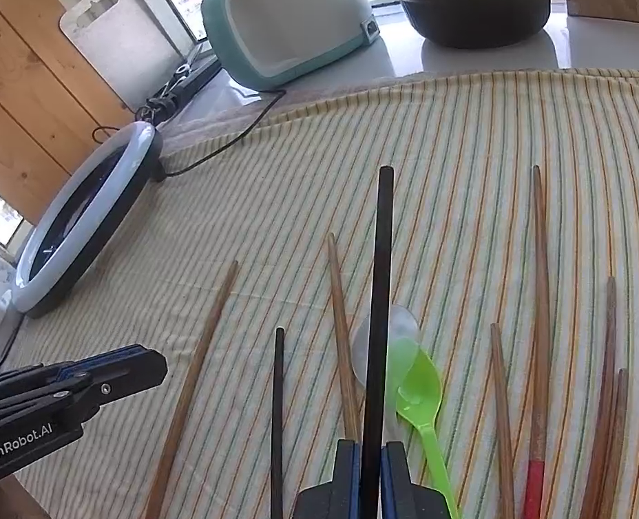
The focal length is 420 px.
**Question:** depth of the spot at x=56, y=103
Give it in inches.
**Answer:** 19.6

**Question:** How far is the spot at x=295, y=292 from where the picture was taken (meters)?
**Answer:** 0.247

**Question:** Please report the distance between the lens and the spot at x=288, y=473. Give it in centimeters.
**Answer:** 18.1

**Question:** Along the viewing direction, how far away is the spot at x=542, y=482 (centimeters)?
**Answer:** 13.0

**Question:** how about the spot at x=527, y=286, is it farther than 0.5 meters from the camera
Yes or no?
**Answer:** No

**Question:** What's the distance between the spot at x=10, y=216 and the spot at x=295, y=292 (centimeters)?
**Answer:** 48.9

